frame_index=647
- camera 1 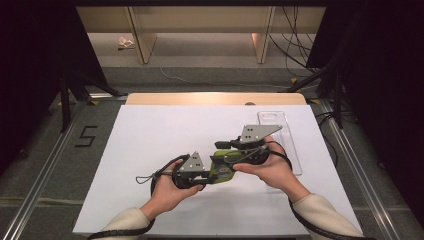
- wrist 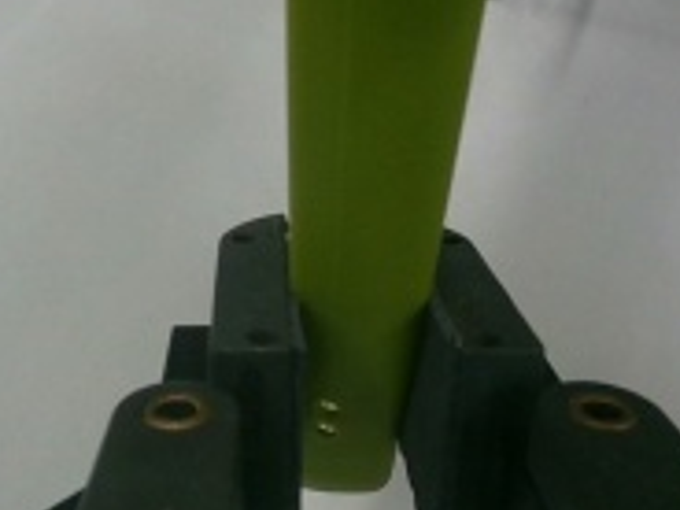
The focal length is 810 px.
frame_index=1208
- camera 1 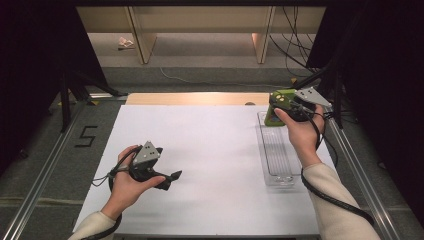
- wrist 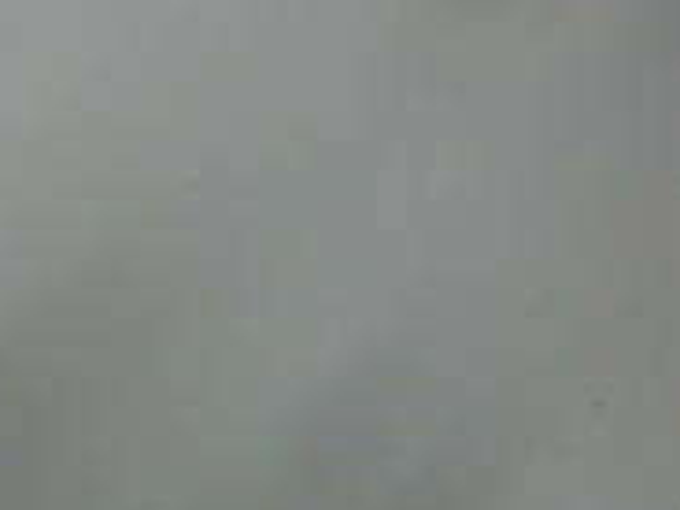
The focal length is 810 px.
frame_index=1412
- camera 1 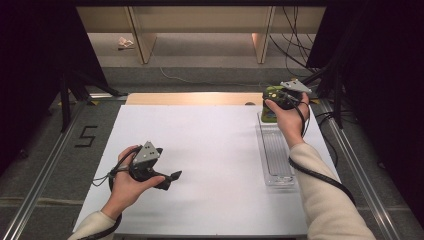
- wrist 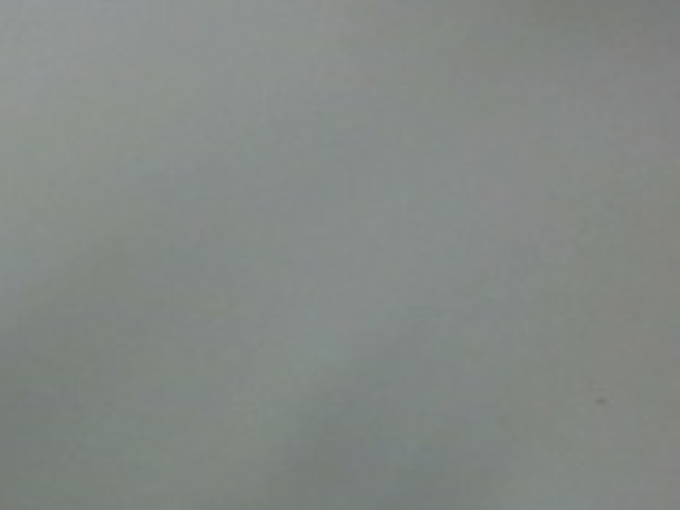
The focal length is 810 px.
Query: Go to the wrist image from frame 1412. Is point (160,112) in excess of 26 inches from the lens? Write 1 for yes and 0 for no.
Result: 0
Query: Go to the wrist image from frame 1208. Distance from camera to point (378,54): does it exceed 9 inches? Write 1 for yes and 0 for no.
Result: 1
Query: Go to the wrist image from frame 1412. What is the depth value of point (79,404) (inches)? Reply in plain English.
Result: As far as I can tell, point (79,404) is 8.0 inches from the camera.
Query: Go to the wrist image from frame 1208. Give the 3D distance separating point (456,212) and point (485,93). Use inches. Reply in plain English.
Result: Going straight from point (456,212) to point (485,93) covers 2.2 inches.
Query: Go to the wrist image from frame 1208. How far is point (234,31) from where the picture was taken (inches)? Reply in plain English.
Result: Seen from the camera, point (234,31) lies at a depth of 11.8 inches.
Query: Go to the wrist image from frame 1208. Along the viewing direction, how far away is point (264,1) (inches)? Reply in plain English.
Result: Point (264,1) lies at roughly 12.3 inches from the camera.
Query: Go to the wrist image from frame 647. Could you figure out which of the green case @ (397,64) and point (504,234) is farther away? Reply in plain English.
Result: Between point (504,234) and the green case @ (397,64), the one that lies farther from the camera is point (504,234).
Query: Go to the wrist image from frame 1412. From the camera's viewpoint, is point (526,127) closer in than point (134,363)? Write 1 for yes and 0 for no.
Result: 0
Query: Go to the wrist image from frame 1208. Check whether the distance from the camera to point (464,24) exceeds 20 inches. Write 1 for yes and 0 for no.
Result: 0
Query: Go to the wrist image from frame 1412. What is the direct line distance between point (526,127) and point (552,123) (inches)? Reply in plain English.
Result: From point (526,127) to point (552,123) it is 0.4 inches.
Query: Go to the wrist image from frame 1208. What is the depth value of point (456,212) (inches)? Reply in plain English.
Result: The depth of point (456,212) is 9.9 inches.
